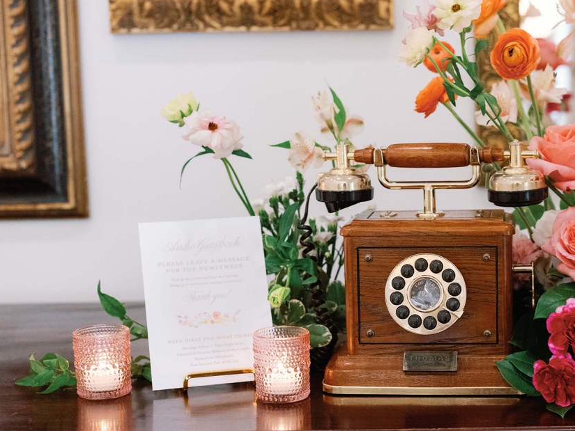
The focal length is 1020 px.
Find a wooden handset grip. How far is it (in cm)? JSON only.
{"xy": [428, 155], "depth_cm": 105.5}
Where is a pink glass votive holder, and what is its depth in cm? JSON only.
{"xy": [281, 364], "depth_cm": 103.5}
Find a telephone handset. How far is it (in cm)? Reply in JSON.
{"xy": [431, 156], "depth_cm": 105.5}
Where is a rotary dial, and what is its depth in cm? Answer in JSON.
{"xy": [425, 294], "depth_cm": 103.9}
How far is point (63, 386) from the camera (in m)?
1.089
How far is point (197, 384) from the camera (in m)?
1.080
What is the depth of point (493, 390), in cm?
103.2
